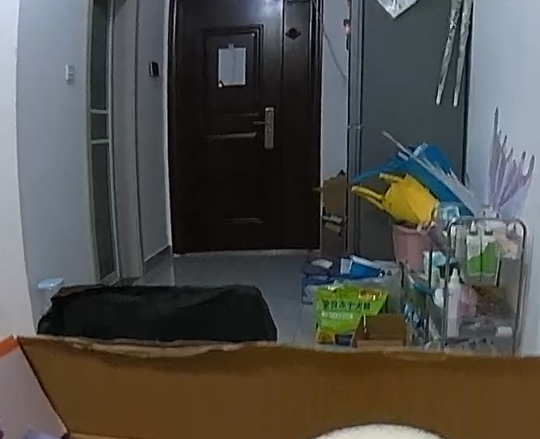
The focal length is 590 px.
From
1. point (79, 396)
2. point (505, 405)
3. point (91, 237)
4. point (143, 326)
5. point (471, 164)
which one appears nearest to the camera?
point (505, 405)

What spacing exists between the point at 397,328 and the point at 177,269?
256.8cm

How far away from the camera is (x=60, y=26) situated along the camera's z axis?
9.374 ft

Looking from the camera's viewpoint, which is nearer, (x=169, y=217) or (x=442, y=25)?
(x=442, y=25)

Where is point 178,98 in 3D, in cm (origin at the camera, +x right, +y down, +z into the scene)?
(-74.2, -98.2, 464.7)

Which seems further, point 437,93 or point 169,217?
point 169,217

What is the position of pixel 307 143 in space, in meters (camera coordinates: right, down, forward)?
(0.276, -0.589, 4.586)

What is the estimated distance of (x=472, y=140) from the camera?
8.515ft

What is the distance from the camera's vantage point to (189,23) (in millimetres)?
4551

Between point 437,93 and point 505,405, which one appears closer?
point 505,405

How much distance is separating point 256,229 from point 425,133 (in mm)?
2196

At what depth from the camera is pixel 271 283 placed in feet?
12.70

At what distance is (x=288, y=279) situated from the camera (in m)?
3.91

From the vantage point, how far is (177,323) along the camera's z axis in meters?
1.06

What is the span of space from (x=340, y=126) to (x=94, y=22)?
2.02 metres

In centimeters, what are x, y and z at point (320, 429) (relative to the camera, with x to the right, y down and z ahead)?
(2.5, 10.9, 29.5)

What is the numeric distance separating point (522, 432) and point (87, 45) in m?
3.41

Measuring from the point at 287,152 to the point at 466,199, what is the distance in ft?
8.89

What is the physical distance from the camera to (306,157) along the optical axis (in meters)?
4.60

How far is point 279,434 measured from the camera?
301mm

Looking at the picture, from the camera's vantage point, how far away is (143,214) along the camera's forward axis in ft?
13.58

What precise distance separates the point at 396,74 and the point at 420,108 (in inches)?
7.92

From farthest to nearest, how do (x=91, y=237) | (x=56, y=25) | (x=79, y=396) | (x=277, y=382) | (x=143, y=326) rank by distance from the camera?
(x=91, y=237) > (x=56, y=25) > (x=143, y=326) > (x=79, y=396) > (x=277, y=382)
